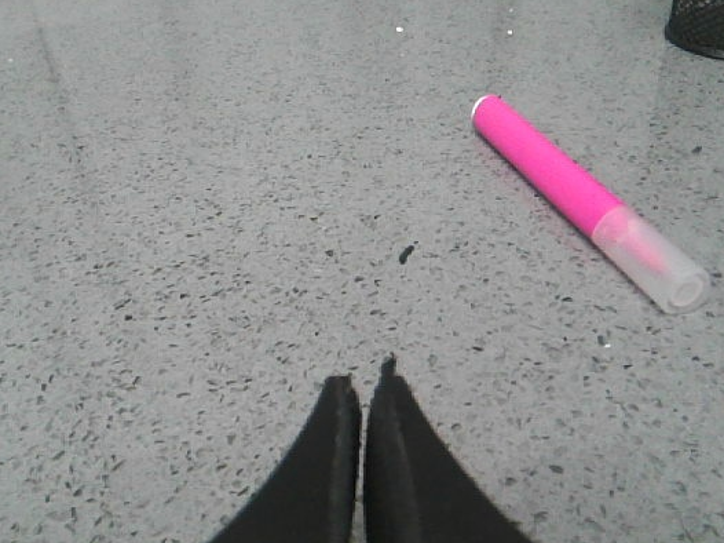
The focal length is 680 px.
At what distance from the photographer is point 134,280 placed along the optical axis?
0.744 ft

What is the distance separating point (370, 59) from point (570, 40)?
109mm

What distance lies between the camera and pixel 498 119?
0.269 meters

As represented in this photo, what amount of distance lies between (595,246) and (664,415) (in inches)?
2.72

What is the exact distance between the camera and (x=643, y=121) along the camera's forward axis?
0.930 feet

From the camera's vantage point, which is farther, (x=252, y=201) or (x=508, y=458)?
(x=252, y=201)

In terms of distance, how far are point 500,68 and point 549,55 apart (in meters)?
0.029

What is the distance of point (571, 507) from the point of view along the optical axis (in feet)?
0.492

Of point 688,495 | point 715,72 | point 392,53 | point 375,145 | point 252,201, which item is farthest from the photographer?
point 392,53

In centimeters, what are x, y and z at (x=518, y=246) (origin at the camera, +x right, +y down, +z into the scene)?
(5.2, -0.8, 22.4)

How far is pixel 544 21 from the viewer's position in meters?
0.392

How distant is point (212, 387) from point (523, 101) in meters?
0.201

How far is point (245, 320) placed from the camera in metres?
0.206

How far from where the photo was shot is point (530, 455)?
161 millimetres

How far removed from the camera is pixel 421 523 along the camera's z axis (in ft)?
0.241

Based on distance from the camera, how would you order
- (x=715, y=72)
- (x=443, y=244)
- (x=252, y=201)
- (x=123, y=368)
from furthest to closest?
(x=715, y=72) → (x=252, y=201) → (x=443, y=244) → (x=123, y=368)

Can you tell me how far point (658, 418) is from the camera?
0.166 metres

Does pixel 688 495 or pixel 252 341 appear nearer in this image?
pixel 688 495

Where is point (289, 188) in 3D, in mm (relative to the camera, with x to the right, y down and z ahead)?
(-29, -33, 267)

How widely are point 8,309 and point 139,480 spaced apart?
90 mm

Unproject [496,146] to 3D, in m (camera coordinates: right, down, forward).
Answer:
(0.054, -0.050, 0.271)

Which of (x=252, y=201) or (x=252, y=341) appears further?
(x=252, y=201)

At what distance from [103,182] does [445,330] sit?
0.167 metres
